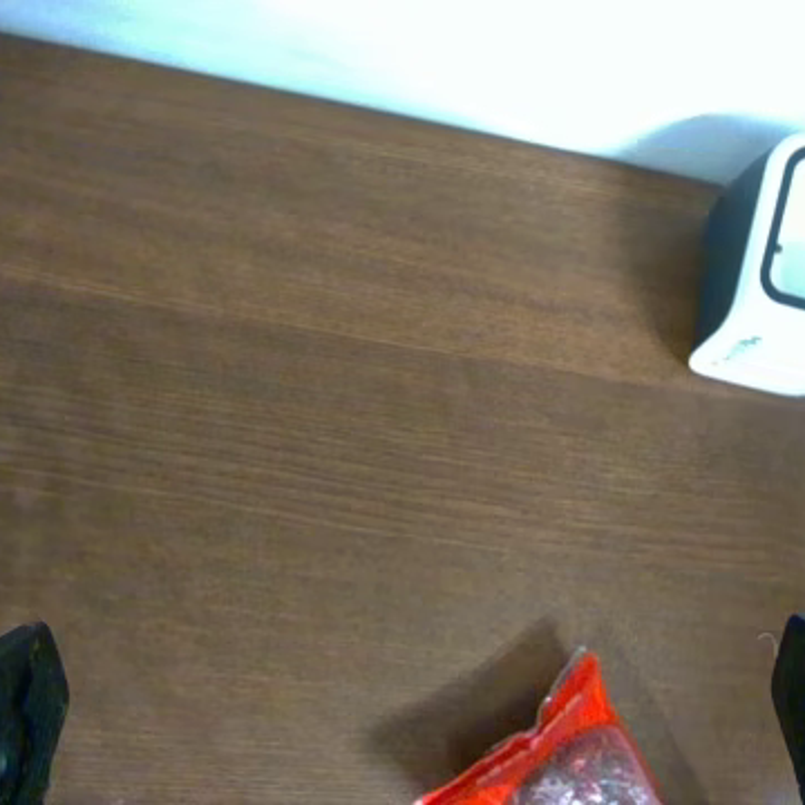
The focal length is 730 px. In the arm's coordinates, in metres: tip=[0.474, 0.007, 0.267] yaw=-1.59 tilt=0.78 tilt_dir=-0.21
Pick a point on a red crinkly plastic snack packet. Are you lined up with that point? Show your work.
Red crinkly plastic snack packet: at (564, 763)
Spot straight below the gripper: (313, 636)
Gap right in the picture ≈ 0.115 m
Gap up in the picture ≈ -0.054 m
Picture right, in the arm's axes = (cos(yaw), sin(yaw)) = (cos(-1.59), sin(-1.59)) = (-0.019, -1.000)
Picture up, in the arm's axes = (-sin(yaw), cos(yaw)) = (1.000, -0.019)
Move = gap right · picture right + gap up · picture up = 0.115 · (-0.019, -1.000) + (-0.054) · (1.000, -0.019) = (-0.056, -0.114) m
New position = tip + move = (0.474, 0.007) + (-0.056, -0.114) = (0.418, -0.107) m
Length of the move = √((-0.056)² + (-0.114)²) = 0.127 m
Lined up (within 0.02 m)? 0.127 ≥ 0.02, so no
